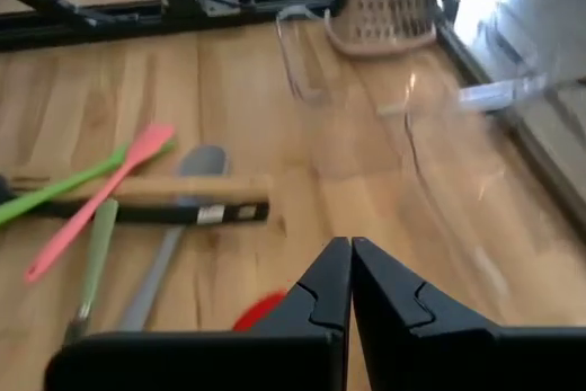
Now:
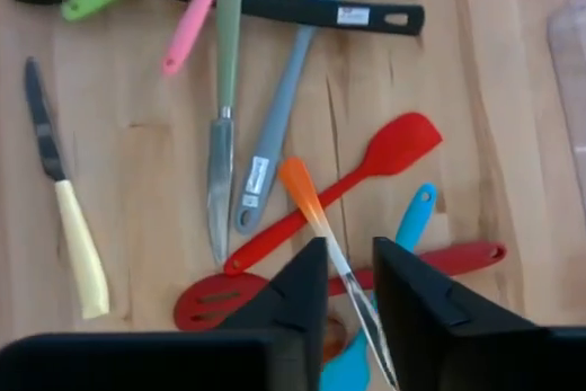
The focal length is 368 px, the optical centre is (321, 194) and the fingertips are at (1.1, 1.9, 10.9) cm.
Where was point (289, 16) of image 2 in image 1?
[157, 222]
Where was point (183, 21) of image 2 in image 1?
[58, 234]
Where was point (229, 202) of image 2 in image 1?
out of view
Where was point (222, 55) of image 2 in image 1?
[90, 261]
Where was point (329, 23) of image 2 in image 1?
[192, 223]
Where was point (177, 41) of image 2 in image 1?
[45, 251]
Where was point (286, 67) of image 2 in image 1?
[152, 265]
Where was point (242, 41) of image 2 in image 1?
[118, 247]
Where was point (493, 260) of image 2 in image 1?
out of view
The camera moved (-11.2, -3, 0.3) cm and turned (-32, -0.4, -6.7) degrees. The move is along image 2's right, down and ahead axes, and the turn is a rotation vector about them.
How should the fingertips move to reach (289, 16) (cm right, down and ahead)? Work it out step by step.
In image 1: (157, 222)
Lens distortion: small
Corrected for the turn = (157, 222) rotated by (32, 0.4, 6.7) degrees = (148, -22)
Shift in x = 148 − 289 = -141 px
Pixels from centre = 148 − 321 = -173 px
Depth = (focal length × move right − pixels from centre × move ahead) / shift = (368 × (-11.2) − (-173) × 0.3) / (-141) = (-4121.6 − (-51.9)) / (-141) = -4069.7 / (-141) = 28.9 cm
Right of the camera = (x − centre x) × depth / focal length = (289 − 321) × 28.9 / 368 = -2.5 cm
Down from the camera = (y − centre y) × depth / focal length = (16 − 194) × 28.9 / 368 = -14.0 cm
From the fingertips = (right, down, depth) − fingertips = (-2.5, -14.0, 28.9) − (1.1, 1.9, 10.9) = (-3.6, -15.9, 18.0) cm
Between the fingers? no
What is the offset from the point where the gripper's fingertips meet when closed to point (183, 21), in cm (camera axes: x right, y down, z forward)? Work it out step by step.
In image 1: (58, 234)
Lens distortion: small
Corrected for the turn = (58, 234) rotated by (32, 0.4, 6.7) degrees = (38, -20)
Shift in x = 38 − 183 = -145 px
Pixels from centre = 38 − 321 = -283 px
Depth = (focal length × move right − pixels from centre × move ahead) / shift = (368 × (-11.2) − (-283) × 0.3) / (-145) = (-4121.6 − (-84.9)) / (-145) = -4036.7 / (-145) = 27.8 cm
Right of the camera ≈ -10.6 cm
Down from the camera ≈ -13.2 cm
From the fingertips = (right, down, depth) − fingertips = (-10.6, -13.2, 27.8) − (1.1, 1.9, 10.9) = (-11.7, -15.1, 16.9) cm
Between the fingers? no
